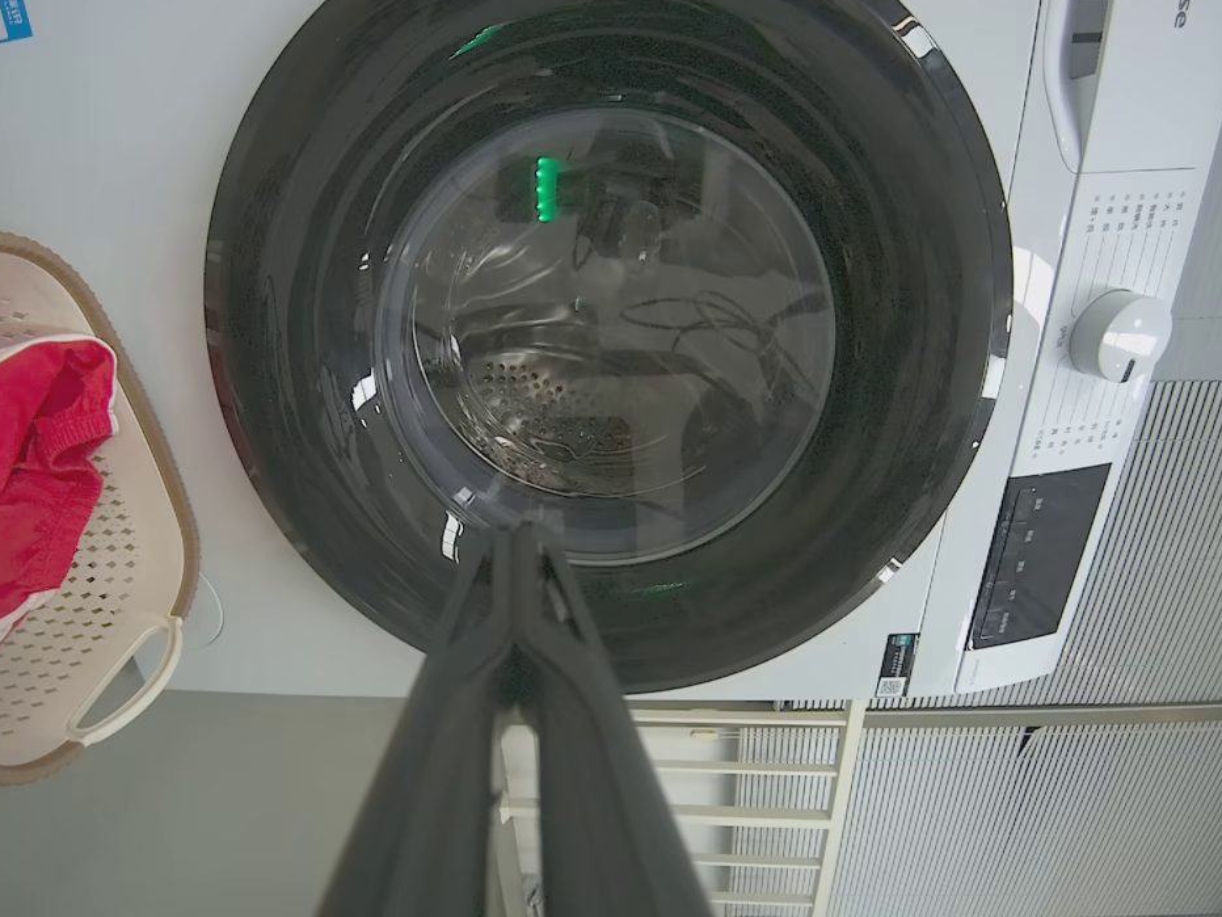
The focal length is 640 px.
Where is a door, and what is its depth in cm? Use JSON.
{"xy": [611, 328], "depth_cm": 45.5}
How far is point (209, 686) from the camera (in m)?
0.602
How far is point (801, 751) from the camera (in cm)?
153.1
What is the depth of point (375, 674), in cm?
57.2
